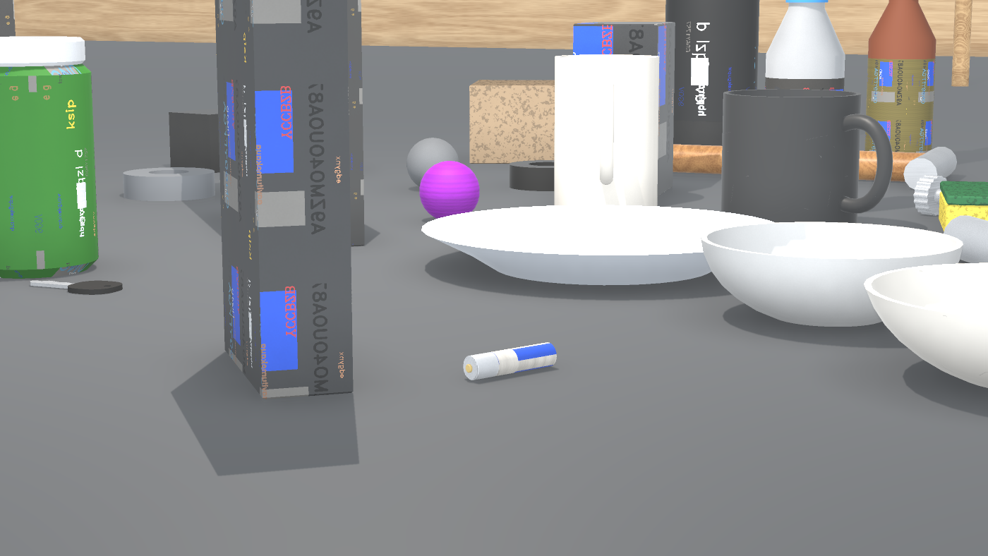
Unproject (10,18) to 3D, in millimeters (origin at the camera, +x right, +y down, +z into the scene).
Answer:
(-368, -198, 1307)

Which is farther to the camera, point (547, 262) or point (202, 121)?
point (202, 121)

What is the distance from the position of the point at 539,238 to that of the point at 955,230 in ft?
0.828

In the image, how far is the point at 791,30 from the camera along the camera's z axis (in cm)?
122.7

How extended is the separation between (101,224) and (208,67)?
2464 millimetres

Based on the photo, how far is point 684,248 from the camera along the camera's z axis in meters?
1.052

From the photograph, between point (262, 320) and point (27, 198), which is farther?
point (27, 198)

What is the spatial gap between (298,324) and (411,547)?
0.653ft

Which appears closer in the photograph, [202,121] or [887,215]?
[887,215]

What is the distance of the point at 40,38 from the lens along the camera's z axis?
97.4cm

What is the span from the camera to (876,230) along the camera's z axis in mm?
905

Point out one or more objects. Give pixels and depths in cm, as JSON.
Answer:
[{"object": "ball", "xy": [449, 189], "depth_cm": 119.1}]

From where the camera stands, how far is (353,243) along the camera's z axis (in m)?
1.097

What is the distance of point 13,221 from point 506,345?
33.3 centimetres

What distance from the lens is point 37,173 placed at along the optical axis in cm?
96.5

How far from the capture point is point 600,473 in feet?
1.915

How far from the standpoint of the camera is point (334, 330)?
0.693 m

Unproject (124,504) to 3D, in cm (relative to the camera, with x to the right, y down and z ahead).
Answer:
(-11.8, 7.2, 54.9)
